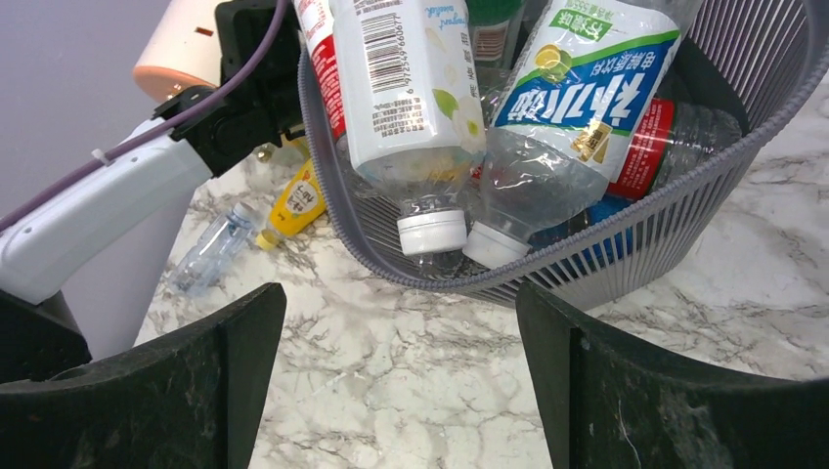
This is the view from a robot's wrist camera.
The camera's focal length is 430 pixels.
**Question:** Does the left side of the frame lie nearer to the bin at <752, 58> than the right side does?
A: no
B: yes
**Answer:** A

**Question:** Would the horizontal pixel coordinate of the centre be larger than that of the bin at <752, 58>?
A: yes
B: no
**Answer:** B

